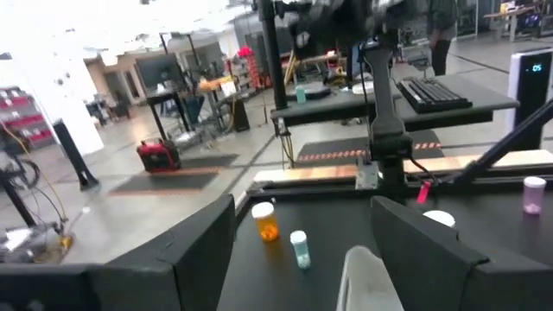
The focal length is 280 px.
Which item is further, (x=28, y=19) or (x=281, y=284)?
(x=28, y=19)

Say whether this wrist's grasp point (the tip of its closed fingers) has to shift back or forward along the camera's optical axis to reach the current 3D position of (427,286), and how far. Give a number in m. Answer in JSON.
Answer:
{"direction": "back", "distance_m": 0.037}

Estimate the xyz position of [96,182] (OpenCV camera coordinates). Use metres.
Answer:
(-2.583, 0.347, 3.924)

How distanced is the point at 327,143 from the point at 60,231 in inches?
115.38

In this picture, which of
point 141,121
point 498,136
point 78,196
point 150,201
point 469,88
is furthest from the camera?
point 141,121

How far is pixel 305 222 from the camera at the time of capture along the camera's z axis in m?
0.62

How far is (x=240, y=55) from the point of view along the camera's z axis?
193.67 inches

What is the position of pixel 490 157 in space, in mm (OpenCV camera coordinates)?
(421, -1, 551)

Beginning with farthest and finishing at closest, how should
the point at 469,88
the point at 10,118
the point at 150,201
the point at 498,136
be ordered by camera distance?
the point at 10,118
the point at 150,201
the point at 498,136
the point at 469,88

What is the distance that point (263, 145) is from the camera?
3807 millimetres

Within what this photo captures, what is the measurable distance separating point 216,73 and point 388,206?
5.12m

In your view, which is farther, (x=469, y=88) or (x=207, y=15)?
(x=207, y=15)

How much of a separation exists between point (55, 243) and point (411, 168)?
3.14m

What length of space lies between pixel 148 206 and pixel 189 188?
447 mm

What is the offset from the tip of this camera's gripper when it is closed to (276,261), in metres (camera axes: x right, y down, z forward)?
(-0.015, 0.176, 0.419)

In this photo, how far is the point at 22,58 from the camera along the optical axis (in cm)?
389.5

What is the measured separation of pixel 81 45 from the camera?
15.102 feet

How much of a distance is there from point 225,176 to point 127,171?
1874 millimetres

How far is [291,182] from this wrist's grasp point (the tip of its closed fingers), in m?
0.68

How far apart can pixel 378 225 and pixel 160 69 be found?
4.44 m

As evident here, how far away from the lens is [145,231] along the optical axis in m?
2.43

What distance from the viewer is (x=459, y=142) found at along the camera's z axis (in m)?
2.59

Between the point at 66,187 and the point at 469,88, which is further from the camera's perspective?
the point at 66,187

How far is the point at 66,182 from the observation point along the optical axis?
416.8cm

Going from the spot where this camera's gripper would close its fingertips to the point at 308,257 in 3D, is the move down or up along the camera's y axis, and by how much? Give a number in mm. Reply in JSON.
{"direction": "down", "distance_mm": 158}

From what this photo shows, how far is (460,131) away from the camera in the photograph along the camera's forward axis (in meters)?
2.80

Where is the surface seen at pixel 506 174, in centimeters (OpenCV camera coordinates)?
(48.6, 3.4, 59.0)
